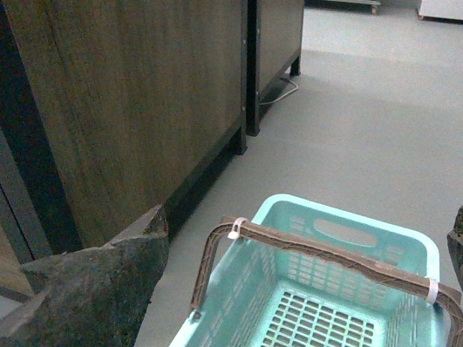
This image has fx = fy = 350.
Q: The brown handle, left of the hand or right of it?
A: right
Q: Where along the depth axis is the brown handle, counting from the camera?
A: 332 mm
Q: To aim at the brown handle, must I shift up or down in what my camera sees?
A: down
